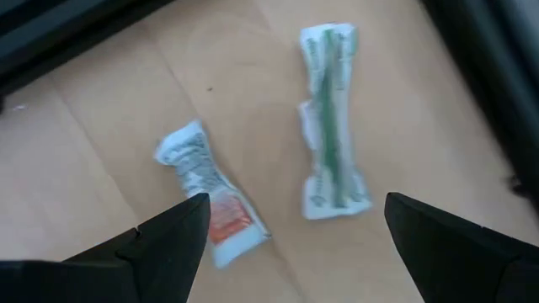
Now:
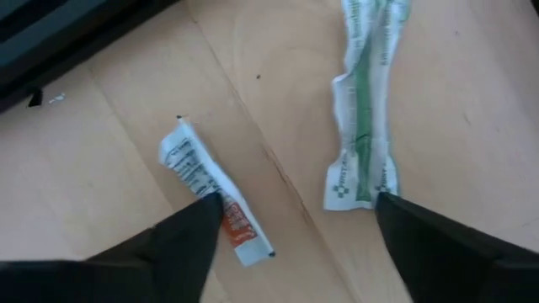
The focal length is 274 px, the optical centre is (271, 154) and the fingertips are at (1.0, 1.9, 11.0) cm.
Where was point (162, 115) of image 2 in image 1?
[122, 130]
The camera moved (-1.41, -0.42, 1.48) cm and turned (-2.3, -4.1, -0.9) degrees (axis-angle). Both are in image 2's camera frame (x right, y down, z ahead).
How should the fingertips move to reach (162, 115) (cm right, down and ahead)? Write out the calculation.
Same point in image 1: (122, 130)
Lens distortion: small
With the camera's turn undone = (122, 130) rotated by (2.3, 4.1, 0.9) degrees = (146, 118)
Parallax in x = 146 - 162 = -16 px
Pixels from centre = 146 - 271 = -125 px
Depth = (focal length · move right - pixels from centre · move ahead) / parallax = (274 · (-1.41) - (-125) · 1.48) / (-16) = (-386.34 - (-185)) / (-16) = -201.34 / (-16) = 12.6 cm
Right of the camera = (x - centre x) · depth / focal length = (162 - 271) · 12.6 / 274 = -5.0 cm
Down from the camera = (y - centre y) · depth / focal length = (115 - 154) · 12.6 / 274 = -1.8 cm
Offset = (right, down, depth) - fingertips = (-5.0, -1.8, 12.6) - (1.0, 1.9, 11.0) = (-6.0, -3.7, 1.6) cm
Between the fingers? no
